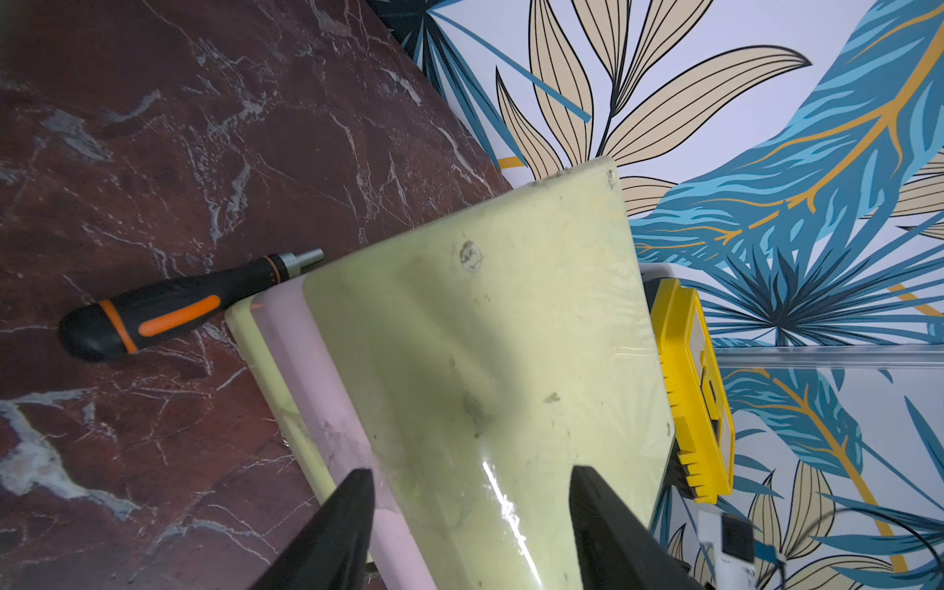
How far to go forward till I'm level with the orange-and-black screwdriver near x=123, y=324 in centimeters? Answer in a sentence.
The orange-and-black screwdriver lies ahead of the gripper tips, along the gripper axis, by 9.6 cm.
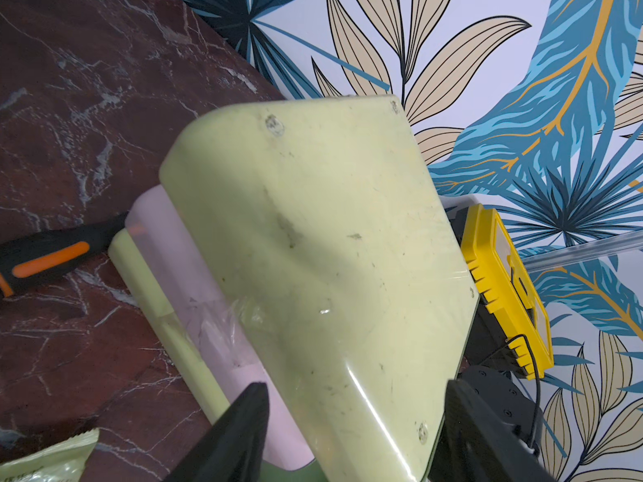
How far to go forward till I'm level with the cream-yellow packet in centimeters? Answer in a sentence.
The cream-yellow packet lies ahead of the gripper tips, along the gripper axis, by 4.0 cm.
